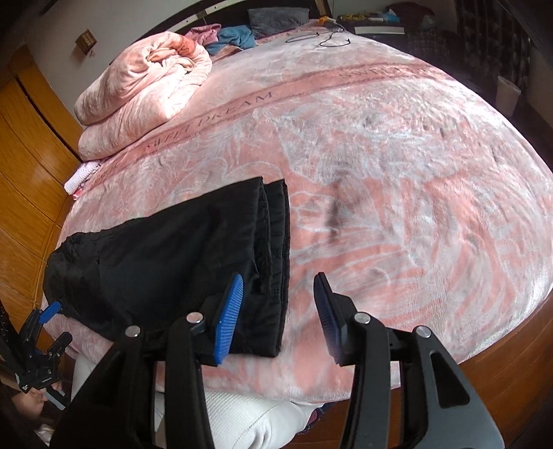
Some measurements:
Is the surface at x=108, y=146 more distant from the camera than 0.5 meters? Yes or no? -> yes
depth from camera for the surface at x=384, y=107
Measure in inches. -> 11.7 inches
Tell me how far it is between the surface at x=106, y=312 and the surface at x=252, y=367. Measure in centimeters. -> 20.6 centimeters
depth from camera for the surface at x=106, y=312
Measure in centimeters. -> 19.2 centimeters
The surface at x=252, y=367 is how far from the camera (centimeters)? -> 14.6 centimeters
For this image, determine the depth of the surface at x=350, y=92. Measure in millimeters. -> 349 millimeters
